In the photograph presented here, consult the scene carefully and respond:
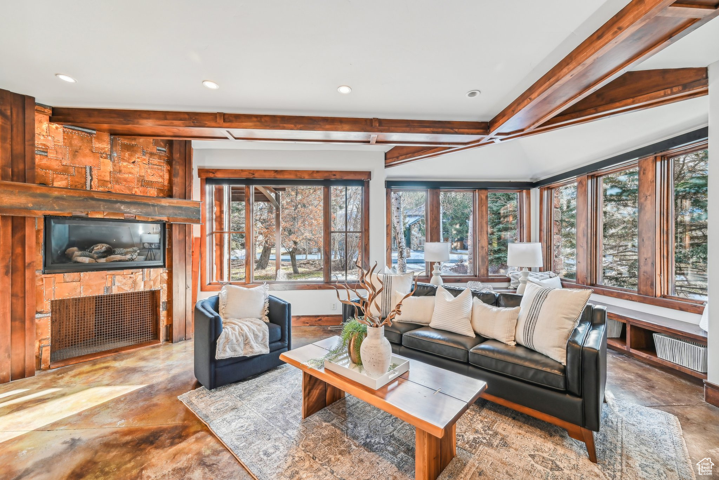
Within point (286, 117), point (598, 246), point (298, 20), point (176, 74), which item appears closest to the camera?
point (298, 20)

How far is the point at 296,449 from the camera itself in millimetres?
1861

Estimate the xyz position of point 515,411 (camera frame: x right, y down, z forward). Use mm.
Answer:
(1198, 1309, 2246)

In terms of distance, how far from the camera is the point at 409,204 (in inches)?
207

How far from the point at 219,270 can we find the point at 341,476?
370cm

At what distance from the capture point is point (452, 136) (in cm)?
344

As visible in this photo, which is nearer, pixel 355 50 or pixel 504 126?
pixel 355 50

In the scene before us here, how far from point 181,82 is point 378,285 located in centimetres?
272

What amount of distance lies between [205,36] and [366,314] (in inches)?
82.8

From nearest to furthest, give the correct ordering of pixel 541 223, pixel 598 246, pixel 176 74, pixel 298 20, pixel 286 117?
pixel 298 20
pixel 176 74
pixel 286 117
pixel 598 246
pixel 541 223

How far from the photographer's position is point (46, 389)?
2.62 metres

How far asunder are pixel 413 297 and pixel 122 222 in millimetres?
3487

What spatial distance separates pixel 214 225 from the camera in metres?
4.58

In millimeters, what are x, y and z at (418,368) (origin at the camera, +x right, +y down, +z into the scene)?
(414, 901, 2051)

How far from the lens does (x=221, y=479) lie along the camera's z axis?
1.66 m

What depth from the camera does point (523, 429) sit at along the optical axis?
203cm

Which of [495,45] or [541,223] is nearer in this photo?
[495,45]

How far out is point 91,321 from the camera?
3.63 meters

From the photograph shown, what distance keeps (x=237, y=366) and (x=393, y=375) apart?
61.4 inches

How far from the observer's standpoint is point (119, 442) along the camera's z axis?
195 cm

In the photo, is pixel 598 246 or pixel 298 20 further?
pixel 598 246

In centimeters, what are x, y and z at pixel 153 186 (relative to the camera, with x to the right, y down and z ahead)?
(-264, -68, 376)

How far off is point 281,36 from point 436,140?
222cm
